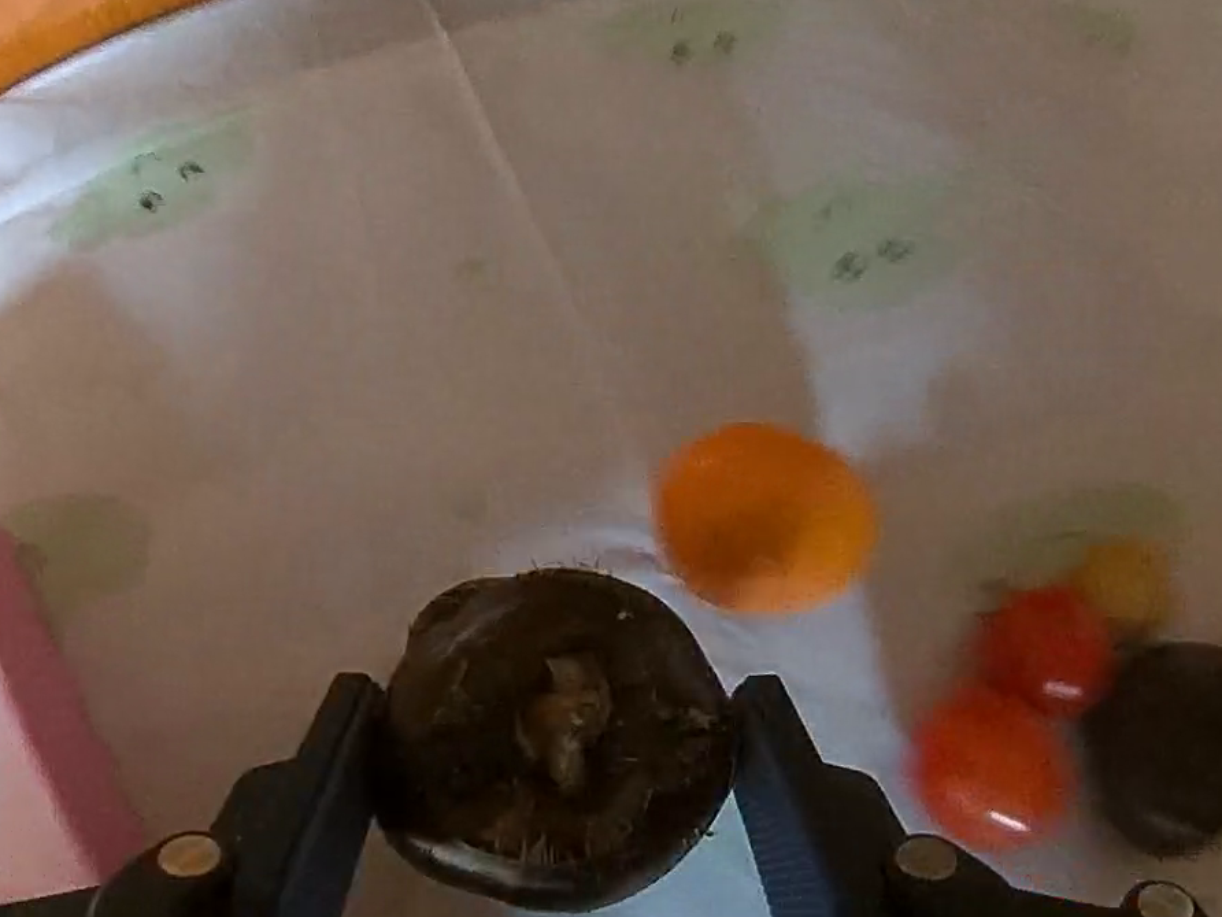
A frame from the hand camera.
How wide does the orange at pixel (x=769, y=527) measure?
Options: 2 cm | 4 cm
4 cm
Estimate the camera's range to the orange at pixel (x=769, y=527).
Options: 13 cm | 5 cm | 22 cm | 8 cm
13 cm
